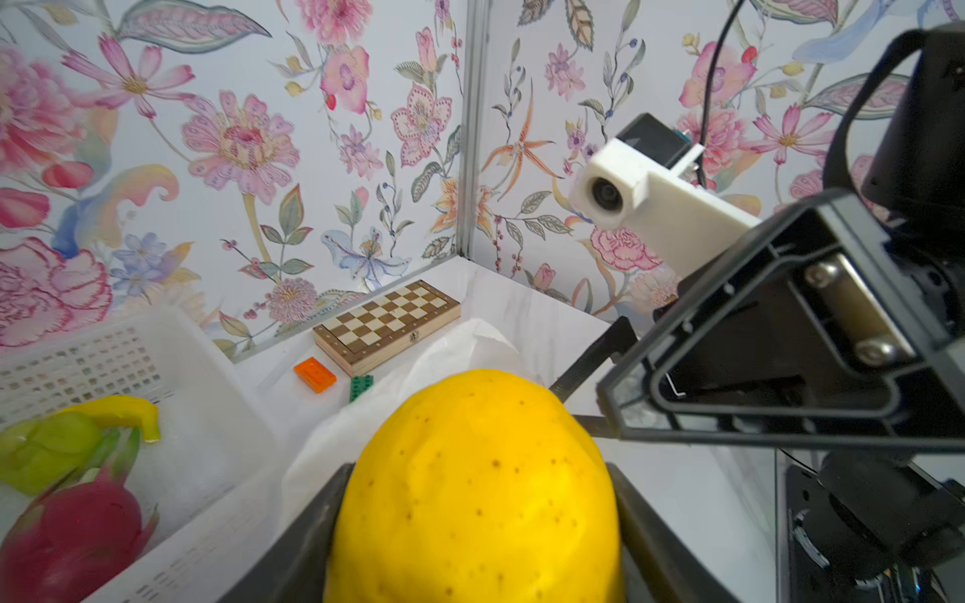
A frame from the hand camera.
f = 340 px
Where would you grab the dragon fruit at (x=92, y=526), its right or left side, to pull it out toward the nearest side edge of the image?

left

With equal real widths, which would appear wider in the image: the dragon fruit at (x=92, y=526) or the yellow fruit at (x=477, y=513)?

the yellow fruit

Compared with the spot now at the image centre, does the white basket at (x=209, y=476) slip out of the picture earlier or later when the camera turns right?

earlier

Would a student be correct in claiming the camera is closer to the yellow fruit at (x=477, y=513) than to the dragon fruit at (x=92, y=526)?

yes

